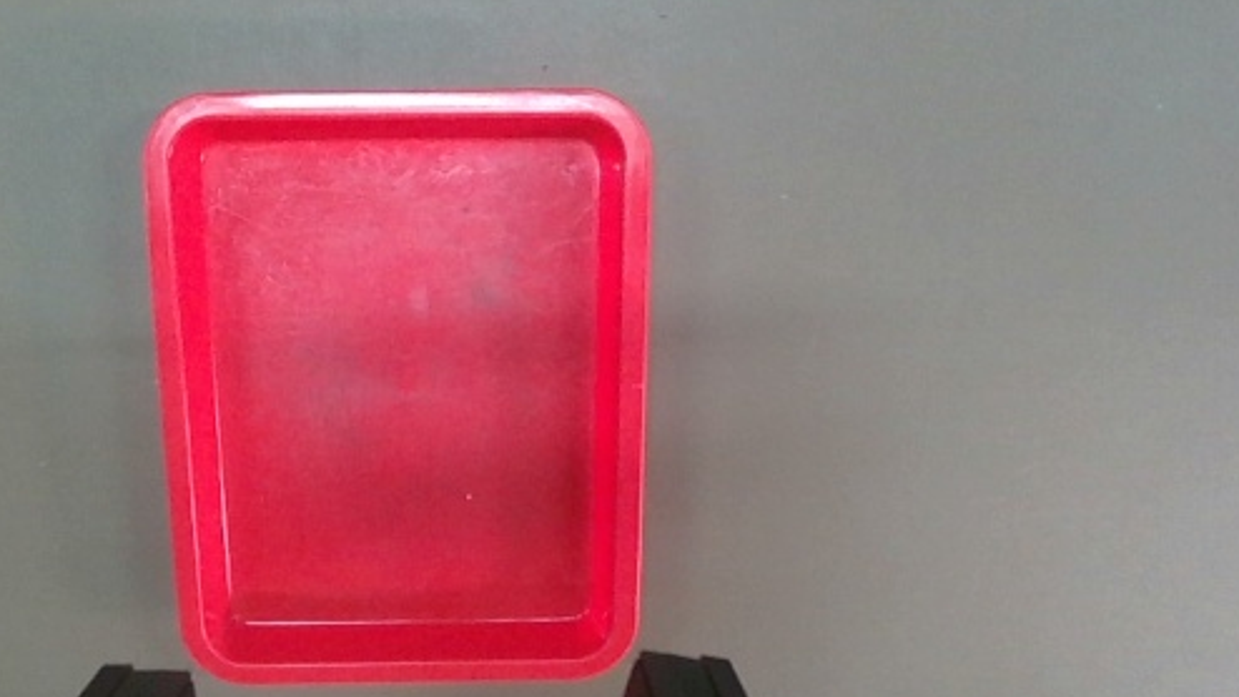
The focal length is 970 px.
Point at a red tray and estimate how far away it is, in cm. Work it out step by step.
Position in the image: (402, 279)
Edge pixels: (396, 95), (405, 680)
Apparent size = √((405 − 396)² + (680 − 95)²) = 585 px
Actual size ≈ 32.8 cm
Depth = focal length × actual size ÷ apparent size = 970 × 32.8 ÷ 585 = 54.4 cm
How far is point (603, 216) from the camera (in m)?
0.533
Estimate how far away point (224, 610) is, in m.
0.576
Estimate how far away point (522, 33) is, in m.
0.517
